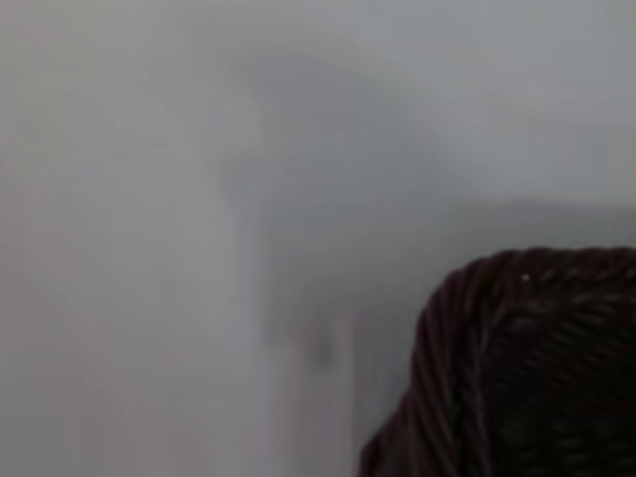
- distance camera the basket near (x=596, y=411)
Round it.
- About 32 cm from the camera.
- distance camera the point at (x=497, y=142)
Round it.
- About 38 cm from the camera.
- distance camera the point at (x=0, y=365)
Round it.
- About 27 cm from the camera.
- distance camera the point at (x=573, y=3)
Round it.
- About 44 cm from the camera.
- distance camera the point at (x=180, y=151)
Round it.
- About 32 cm from the camera.
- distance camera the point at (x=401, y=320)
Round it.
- About 32 cm from the camera.
